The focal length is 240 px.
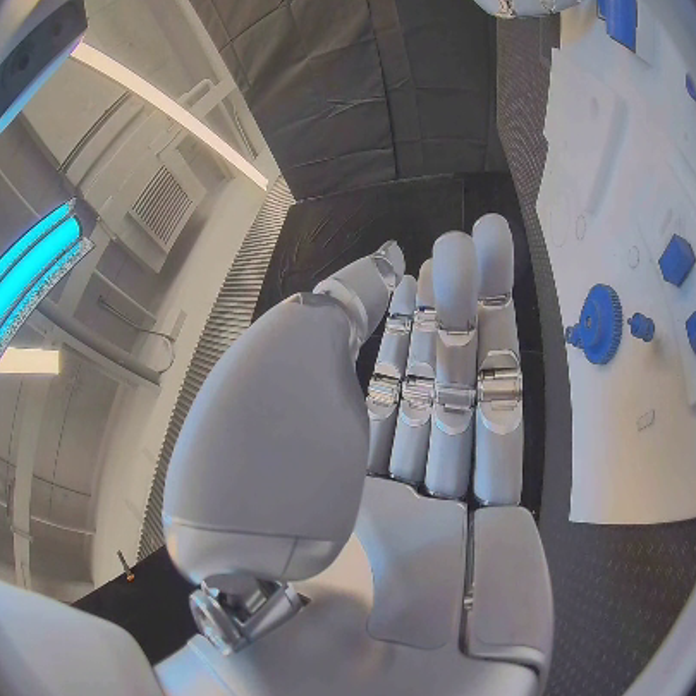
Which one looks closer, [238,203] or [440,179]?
[440,179]

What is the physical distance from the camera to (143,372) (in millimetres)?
1245

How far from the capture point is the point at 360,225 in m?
1.14

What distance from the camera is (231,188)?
6.335 feet

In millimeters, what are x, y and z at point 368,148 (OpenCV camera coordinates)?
(119, -901, 1126)

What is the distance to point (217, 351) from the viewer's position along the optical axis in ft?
3.92

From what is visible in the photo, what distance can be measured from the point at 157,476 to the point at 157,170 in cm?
168.8

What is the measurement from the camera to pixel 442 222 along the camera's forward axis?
972 mm

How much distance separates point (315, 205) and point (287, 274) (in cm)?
45.9

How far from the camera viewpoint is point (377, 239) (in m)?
1.05

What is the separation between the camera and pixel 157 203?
1.24 m

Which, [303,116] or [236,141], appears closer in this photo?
[303,116]

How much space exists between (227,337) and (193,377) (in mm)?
310

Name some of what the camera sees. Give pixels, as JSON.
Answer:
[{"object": "gear", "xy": [593, 320]}]

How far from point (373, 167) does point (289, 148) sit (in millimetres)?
532

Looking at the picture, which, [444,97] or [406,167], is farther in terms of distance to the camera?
[406,167]

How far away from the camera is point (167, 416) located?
1167 mm

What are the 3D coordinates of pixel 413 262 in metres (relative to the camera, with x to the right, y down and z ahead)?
(0.277, -0.292, 0.938)
